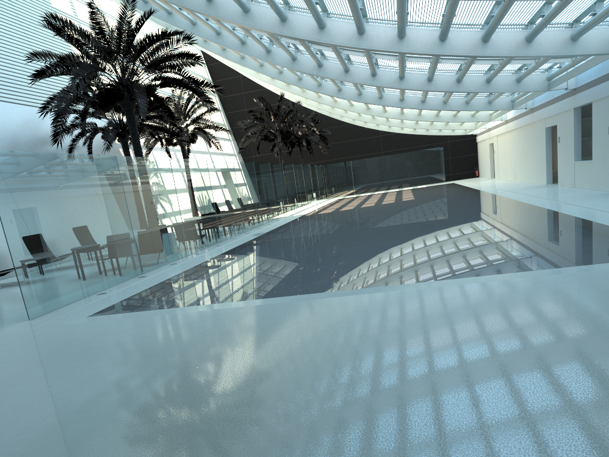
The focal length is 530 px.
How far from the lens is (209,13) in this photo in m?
14.3

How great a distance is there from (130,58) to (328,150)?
30.7 m

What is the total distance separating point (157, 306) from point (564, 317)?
5904 mm

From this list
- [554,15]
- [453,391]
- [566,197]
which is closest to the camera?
[453,391]

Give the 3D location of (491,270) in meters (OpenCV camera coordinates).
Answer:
(2.61, 0.59, 7.44)

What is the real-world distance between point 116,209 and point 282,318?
6822 mm

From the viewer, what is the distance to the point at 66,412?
407 centimetres

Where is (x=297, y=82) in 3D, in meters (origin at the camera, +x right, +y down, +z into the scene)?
(-0.32, -6.59, 26.18)

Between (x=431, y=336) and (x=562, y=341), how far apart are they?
1.08 metres

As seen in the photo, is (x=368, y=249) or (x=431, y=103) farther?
(x=431, y=103)

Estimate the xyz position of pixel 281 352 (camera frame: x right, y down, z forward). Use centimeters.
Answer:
(-22, 115, 488)

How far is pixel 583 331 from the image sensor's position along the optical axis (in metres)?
4.29

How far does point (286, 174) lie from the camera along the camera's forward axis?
96.6 feet

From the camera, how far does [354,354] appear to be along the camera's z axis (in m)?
4.51

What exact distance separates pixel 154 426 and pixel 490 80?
58.0 feet

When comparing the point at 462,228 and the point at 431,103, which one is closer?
the point at 462,228

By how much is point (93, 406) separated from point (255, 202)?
18665mm

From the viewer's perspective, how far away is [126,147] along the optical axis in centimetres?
2173

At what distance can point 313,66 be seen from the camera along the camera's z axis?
20.0m

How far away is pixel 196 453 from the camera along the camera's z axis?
3.07 metres

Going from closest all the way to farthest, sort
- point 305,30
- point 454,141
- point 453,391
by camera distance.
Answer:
point 453,391, point 305,30, point 454,141

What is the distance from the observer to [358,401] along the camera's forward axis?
3.51 m

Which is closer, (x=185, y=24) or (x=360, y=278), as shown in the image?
(x=360, y=278)
